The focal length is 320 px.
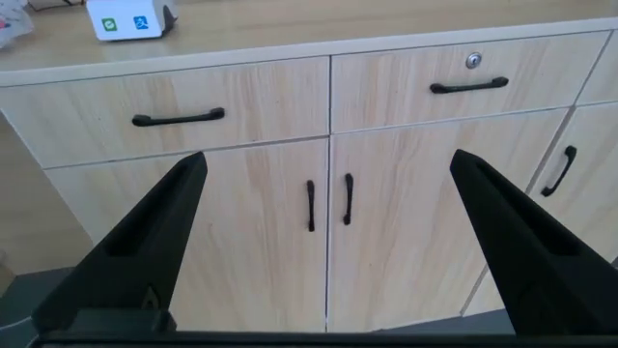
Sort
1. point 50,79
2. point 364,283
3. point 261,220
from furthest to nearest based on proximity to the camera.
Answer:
point 364,283 → point 261,220 → point 50,79

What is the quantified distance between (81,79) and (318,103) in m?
0.32

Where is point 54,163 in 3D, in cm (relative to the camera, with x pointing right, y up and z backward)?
(-38.4, 1.8, -47.6)

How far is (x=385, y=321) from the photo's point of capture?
1.06m

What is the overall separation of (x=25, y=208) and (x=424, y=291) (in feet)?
4.24

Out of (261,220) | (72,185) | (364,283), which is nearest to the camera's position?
(72,185)

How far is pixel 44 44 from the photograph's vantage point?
462 mm

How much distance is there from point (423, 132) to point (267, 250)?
405mm

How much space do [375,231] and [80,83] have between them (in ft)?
2.01

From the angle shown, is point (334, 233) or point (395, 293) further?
point (395, 293)

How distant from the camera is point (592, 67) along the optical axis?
0.55 m

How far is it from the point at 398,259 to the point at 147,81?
69.7 centimetres

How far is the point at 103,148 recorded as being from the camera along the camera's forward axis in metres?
0.47

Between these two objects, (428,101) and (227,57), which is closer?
(227,57)

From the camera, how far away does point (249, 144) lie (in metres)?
0.52

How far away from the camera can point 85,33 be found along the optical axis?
0.51 m

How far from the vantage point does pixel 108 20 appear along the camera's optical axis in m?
0.45

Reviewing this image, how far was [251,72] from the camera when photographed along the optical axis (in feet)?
1.45

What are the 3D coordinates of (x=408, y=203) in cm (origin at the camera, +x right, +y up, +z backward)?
(22.3, -6.3, -69.9)

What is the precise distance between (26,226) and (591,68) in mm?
1580

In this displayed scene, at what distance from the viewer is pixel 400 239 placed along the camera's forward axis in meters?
0.77

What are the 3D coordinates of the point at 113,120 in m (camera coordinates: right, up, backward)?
(-0.278, 0.078, -0.449)
